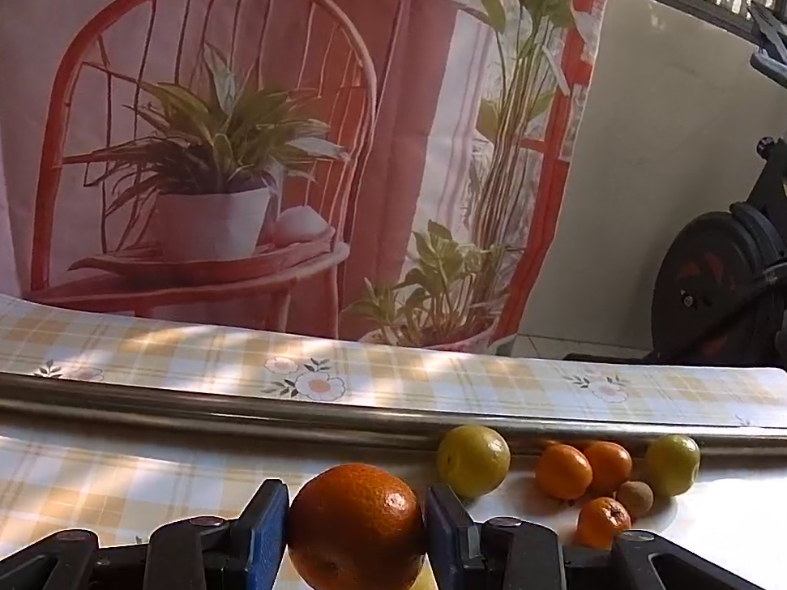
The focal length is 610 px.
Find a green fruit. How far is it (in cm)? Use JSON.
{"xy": [673, 464], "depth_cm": 39.1}
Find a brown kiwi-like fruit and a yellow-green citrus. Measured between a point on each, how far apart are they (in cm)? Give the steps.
Brown kiwi-like fruit: pixel (636, 498), depth ≈ 37.6 cm
Yellow-green citrus: pixel (474, 460), depth ≈ 36.9 cm
Offset across the image ≈ 12.4 cm
Depth offset = 37.6 - 36.9 = 0.7 cm
Straight-line distance = √(offset across the image² + depth offset²) = √(12.4² + 0.7²) = 12.4 cm
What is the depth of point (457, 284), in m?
1.02
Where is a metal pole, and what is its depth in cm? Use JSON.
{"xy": [203, 399], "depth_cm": 39.4}
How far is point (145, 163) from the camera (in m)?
0.59
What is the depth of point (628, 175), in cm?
141.8
